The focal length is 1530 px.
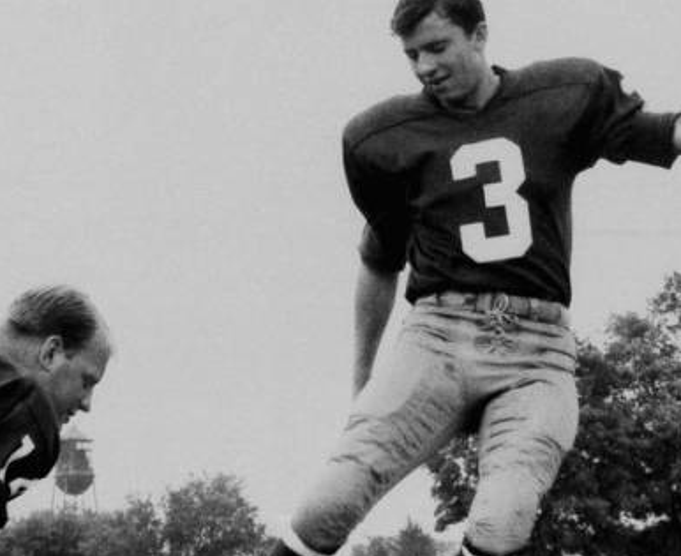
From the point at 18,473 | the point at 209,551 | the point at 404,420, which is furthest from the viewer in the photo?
the point at 209,551

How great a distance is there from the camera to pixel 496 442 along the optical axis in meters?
5.76

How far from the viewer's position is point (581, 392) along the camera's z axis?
55501 millimetres

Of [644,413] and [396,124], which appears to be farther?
[644,413]

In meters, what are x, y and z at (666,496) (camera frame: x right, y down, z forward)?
(11.53, 7.77, 55.26)

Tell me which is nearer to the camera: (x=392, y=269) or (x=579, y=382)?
(x=392, y=269)

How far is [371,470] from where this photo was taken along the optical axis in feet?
18.9

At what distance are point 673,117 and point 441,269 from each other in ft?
3.51

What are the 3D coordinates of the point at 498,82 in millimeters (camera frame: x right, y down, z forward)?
(632, -787, 6188)

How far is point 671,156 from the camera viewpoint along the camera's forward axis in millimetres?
6031

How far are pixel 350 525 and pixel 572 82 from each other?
6.37ft

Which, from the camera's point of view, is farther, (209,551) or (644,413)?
(209,551)

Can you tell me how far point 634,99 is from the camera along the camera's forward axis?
610cm

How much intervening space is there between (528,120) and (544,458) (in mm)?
1306

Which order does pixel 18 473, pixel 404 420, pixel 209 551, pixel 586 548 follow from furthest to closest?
1. pixel 209 551
2. pixel 586 548
3. pixel 404 420
4. pixel 18 473

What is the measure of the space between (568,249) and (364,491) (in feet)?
4.13

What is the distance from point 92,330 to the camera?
4.56 meters

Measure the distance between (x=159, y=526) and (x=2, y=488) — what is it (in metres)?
71.2

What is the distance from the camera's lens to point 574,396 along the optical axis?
19.8ft

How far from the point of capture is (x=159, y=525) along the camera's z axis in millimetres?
74669

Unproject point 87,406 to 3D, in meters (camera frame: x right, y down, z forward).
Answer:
(-0.78, 0.40, 4.69)

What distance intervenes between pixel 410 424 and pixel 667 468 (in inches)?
2040

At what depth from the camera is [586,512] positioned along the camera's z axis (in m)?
52.0
